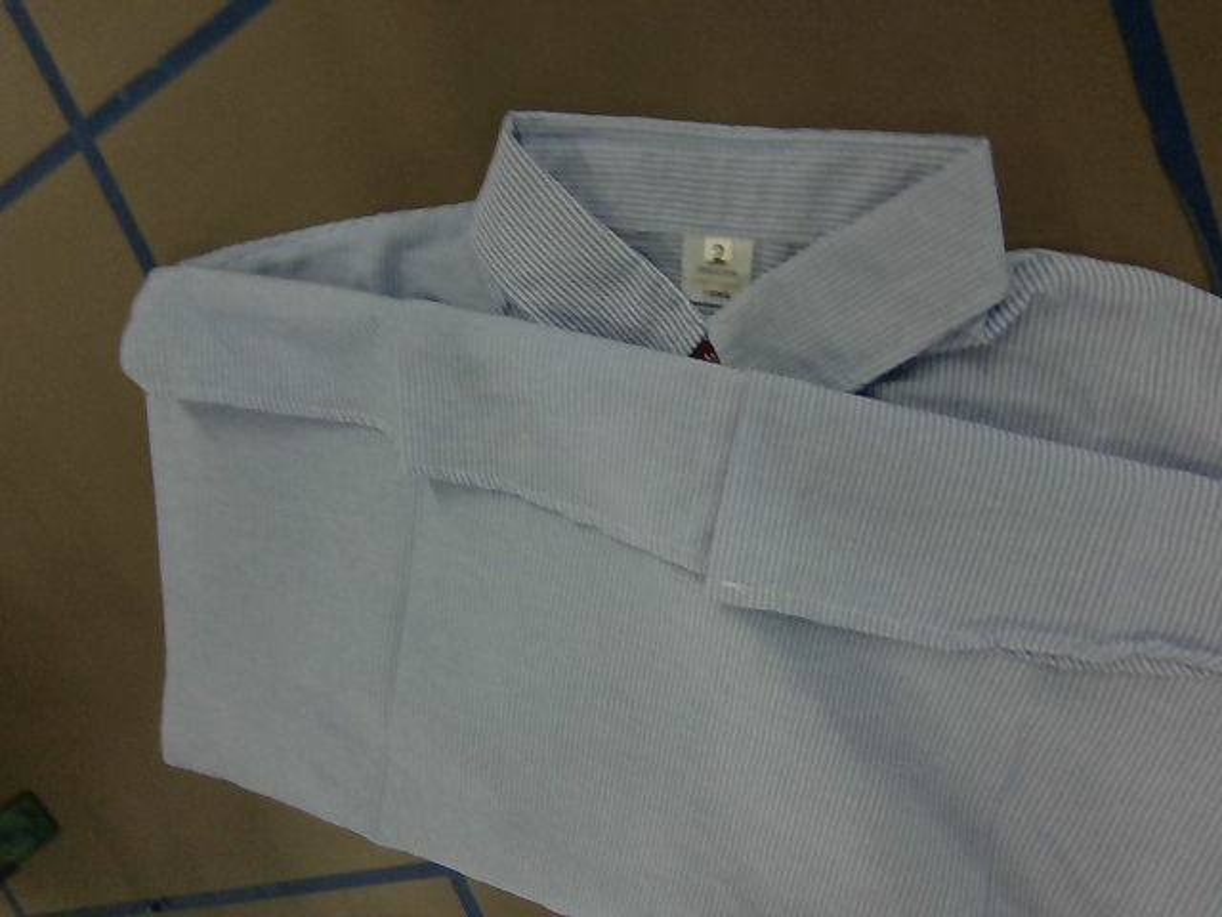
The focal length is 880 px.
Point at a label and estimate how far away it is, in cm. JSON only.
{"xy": [715, 258], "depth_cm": 31.4}
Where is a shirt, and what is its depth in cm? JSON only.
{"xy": [829, 621], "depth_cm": 31.2}
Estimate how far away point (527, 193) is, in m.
0.321
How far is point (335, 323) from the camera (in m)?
0.357
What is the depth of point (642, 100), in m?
0.309
